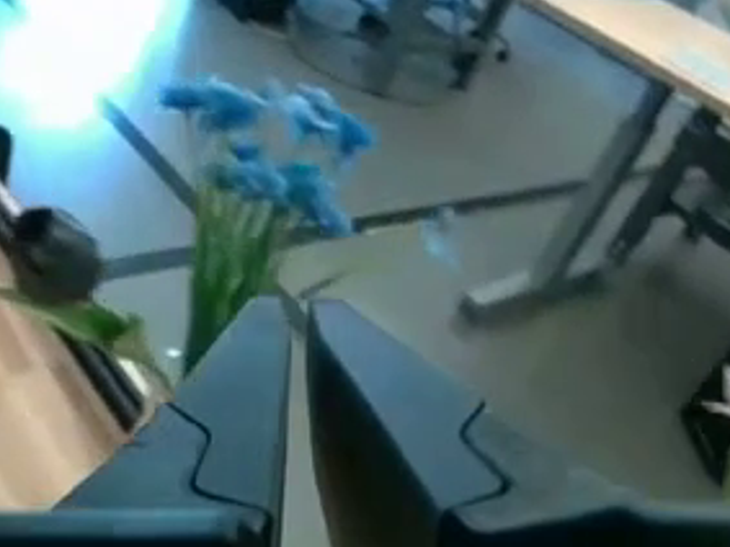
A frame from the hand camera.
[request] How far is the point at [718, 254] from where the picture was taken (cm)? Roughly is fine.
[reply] Estimated at 335 cm.
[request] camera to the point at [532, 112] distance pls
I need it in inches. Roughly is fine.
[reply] It's 153 in away.
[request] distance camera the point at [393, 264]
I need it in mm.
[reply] That's 2497 mm.
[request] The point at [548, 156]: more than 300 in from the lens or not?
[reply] nope
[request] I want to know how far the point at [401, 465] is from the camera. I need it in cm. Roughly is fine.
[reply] 7 cm.
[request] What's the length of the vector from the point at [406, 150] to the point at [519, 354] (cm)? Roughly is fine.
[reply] Just about 103 cm.
